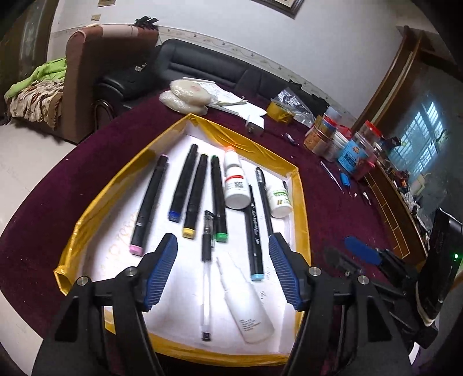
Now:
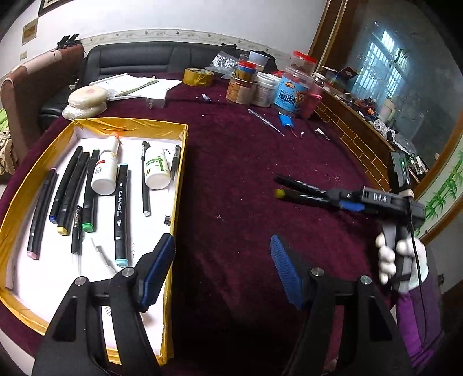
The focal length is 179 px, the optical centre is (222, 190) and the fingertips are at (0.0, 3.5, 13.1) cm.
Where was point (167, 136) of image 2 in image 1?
[276, 170]
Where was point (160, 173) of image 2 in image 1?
[288, 207]
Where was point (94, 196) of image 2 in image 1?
[224, 207]
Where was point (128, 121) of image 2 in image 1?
[248, 141]
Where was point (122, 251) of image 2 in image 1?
[261, 268]
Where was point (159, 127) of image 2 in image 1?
[273, 159]
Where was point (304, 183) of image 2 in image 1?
[358, 239]
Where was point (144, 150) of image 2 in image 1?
[262, 177]
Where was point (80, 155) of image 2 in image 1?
[199, 155]
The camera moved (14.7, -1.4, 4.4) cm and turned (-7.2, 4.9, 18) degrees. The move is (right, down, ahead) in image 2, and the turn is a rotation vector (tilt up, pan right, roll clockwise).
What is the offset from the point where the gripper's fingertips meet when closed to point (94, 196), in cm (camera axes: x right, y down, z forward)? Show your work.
Match in image 1: (224, 207)
Lens distortion: too large to triangulate
Depth ≈ 18.3 cm
Right of the camera ≈ -16.2 cm
Down from the camera ≈ 0.8 cm
Offset = (right, down, depth) − fingertips = (-16.2, 0.8, 18.3) − (0.0, 3.5, 13.1) = (-16.2, -2.7, 5.2) cm
Between the fingers? no
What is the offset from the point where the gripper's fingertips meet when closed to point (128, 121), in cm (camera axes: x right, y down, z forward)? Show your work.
Match in image 1: (248, 141)
Lens distortion: too large to triangulate
Depth ≈ 25.5 cm
Right of the camera ≈ -15.8 cm
Down from the camera ≈ -11.7 cm
Offset = (right, down, depth) − fingertips = (-15.8, -11.7, 25.5) − (0.0, 3.5, 13.1) = (-15.8, -15.2, 12.4) cm
Between the fingers? no
